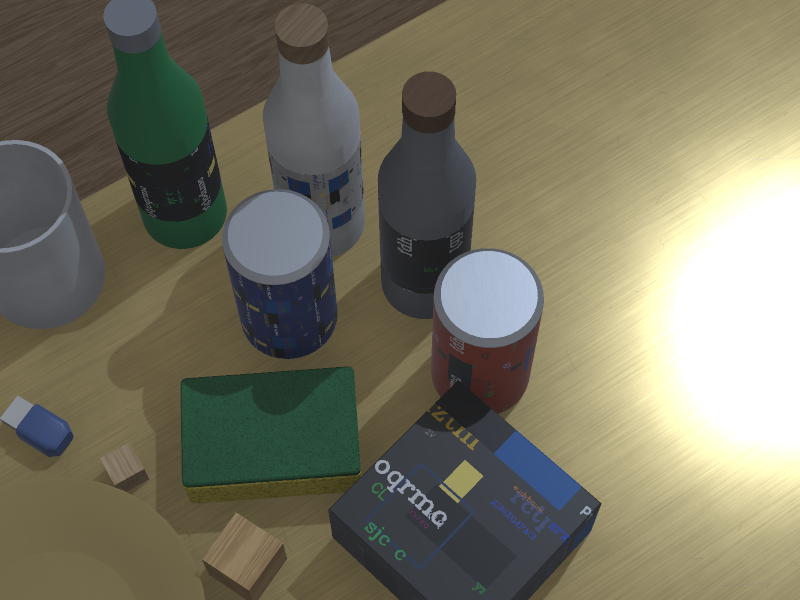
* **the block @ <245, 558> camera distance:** 91 centimeters
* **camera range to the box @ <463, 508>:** 90 centimeters
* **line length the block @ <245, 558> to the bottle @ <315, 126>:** 27 centimeters
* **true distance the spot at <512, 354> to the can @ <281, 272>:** 15 centimeters
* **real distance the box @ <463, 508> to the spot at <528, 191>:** 27 centimeters
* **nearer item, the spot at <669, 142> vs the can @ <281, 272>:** The can @ <281, 272>
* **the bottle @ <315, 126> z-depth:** 90 centimeters
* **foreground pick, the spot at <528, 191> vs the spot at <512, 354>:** The spot at <512, 354>
